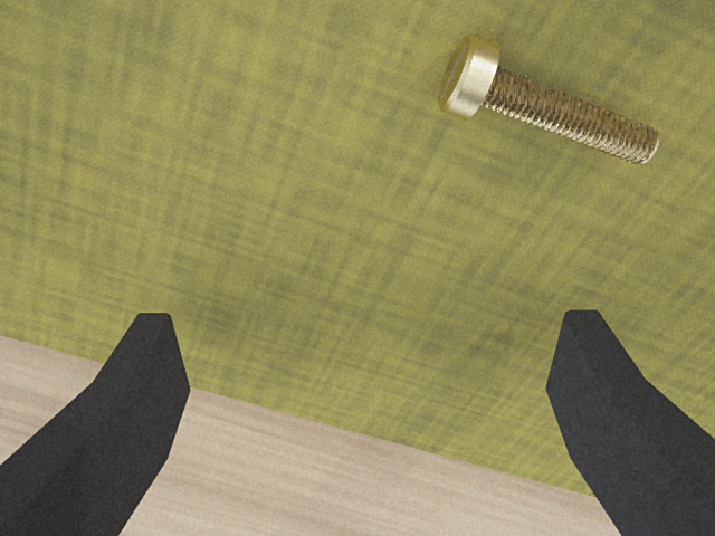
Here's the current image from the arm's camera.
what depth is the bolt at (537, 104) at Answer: 82 mm
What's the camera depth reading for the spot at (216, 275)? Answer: 112 mm
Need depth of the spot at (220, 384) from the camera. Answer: 131 mm
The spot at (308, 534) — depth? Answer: 173 mm
